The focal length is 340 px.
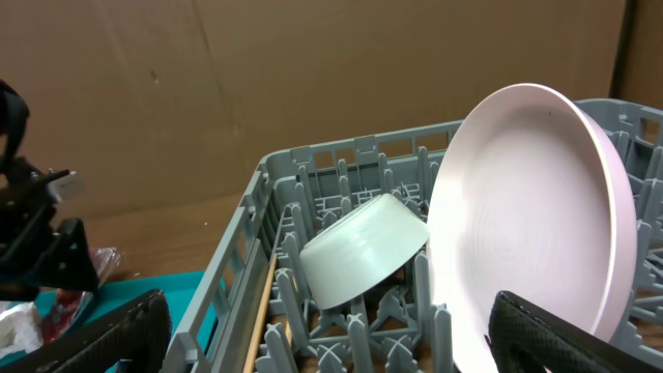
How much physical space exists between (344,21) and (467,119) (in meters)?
0.341

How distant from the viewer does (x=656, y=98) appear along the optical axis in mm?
518

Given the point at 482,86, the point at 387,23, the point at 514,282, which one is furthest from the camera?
the point at 482,86

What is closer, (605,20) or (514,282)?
(514,282)

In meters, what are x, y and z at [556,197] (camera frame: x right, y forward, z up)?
(0.132, 0.193, -0.007)

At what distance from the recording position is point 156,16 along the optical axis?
50.4 centimetres

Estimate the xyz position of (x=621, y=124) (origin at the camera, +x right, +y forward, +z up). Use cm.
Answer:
(37.2, 42.3, 7.7)

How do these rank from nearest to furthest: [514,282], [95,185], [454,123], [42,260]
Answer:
[514,282] → [42,260] → [454,123] → [95,185]

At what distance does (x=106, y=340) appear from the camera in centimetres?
6.9

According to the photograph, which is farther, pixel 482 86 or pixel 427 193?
pixel 482 86

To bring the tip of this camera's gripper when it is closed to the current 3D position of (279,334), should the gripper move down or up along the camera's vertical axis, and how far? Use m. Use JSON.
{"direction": "down", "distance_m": 0.055}

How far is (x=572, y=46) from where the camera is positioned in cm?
53.7

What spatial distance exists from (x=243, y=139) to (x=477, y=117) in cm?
43.3

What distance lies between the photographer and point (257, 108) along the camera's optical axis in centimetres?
57.0

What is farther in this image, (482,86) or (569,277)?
(482,86)

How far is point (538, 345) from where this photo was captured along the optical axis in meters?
0.074

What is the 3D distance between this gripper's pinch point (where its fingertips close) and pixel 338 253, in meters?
0.149

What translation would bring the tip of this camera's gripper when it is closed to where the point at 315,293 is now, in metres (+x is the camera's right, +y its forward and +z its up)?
(-0.010, 0.170, -0.051)

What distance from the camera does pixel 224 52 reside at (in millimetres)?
530

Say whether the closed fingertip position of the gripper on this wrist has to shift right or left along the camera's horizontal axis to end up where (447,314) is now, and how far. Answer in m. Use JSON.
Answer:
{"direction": "right", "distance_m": 0.070}

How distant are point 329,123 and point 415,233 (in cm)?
36.9

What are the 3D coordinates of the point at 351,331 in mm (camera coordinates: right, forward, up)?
(14, 198, -86)

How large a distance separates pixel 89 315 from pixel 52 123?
37.4 cm

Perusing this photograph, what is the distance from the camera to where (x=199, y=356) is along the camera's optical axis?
0.211m

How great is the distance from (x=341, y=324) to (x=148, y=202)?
19.87 inches

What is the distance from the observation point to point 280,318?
332mm

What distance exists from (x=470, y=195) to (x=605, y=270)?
0.119 metres
